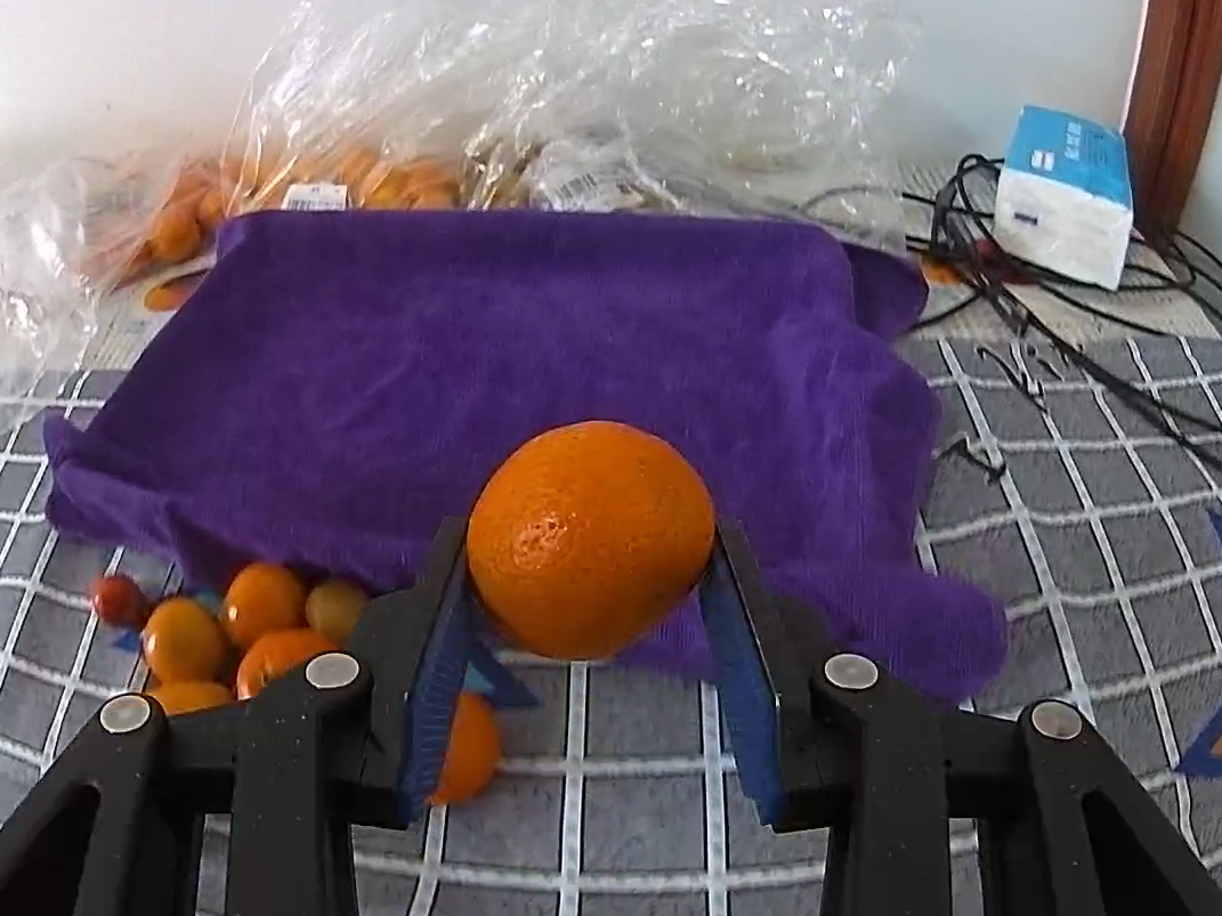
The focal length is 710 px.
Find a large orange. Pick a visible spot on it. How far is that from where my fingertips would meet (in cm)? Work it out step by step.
Where the fingertips would meet: at (596, 553), depth ≈ 12.9 cm
Large orange: at (592, 532), depth ≈ 9.5 cm
Ahead = object depth - fingertip depth = 9.5 - 12.9 = -3.4 cm
Right of the fingertips ≈ -0.1 cm
Down from the fingertips ≈ -1.3 cm
Straight-line distance = √(ahead² + right² + down²) = √((-3.4)² + (-0.1)² + (-1.3)²) = 3.6 cm
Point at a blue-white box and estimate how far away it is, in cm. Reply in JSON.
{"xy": [1062, 192], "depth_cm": 33.1}
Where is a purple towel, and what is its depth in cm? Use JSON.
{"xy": [333, 398], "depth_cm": 31.8}
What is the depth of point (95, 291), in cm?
34.3
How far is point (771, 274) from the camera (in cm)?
34.0
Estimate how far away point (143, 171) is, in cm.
42.0
